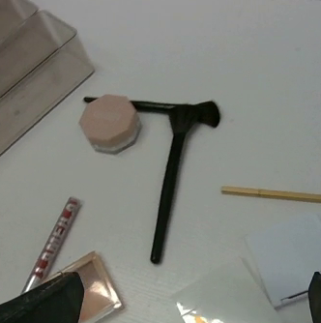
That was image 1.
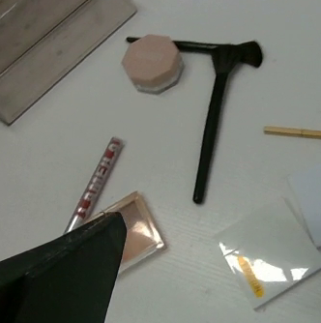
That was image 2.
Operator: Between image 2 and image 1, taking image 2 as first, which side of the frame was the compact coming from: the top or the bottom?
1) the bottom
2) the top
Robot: 2)
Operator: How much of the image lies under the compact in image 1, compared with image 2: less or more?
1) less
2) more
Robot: 1)
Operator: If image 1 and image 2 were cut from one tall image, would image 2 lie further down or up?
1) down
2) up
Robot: 1)
